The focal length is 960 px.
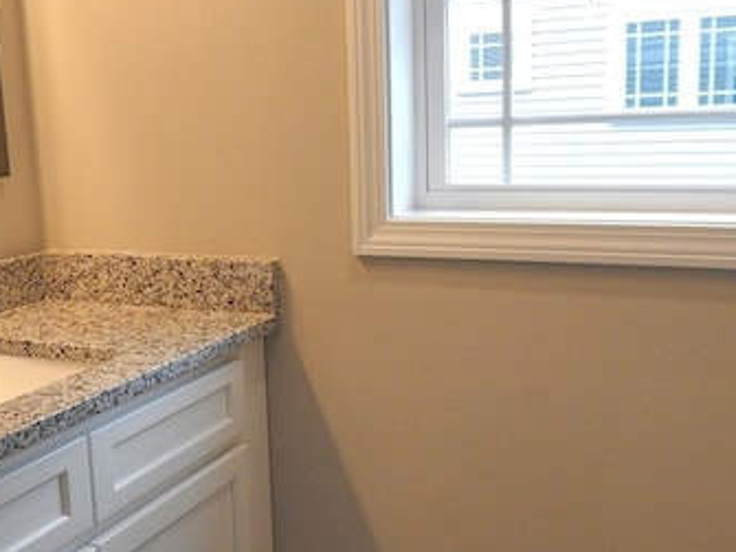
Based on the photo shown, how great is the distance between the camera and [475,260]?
5.33 ft

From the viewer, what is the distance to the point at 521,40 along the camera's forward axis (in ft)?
5.45

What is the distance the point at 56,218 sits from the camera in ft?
6.38

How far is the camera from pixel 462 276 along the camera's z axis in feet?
5.38

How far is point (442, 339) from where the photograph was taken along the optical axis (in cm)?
168

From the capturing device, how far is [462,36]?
1700 mm

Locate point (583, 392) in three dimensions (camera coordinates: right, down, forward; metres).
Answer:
(0.35, 0.19, 1.60)

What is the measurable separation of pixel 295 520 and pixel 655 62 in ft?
3.43

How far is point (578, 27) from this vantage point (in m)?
1.62

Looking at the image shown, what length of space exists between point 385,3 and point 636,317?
650 mm

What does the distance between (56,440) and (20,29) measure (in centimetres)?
98

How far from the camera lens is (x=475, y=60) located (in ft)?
5.58

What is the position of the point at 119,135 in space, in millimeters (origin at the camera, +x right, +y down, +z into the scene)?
(-485, -274, 1836)

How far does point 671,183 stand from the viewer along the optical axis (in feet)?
5.30

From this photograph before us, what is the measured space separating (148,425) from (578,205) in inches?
31.9

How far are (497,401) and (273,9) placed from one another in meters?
0.78

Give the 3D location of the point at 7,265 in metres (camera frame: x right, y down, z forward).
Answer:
(-0.71, -0.02, 1.84)

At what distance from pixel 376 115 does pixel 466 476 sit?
0.65 meters
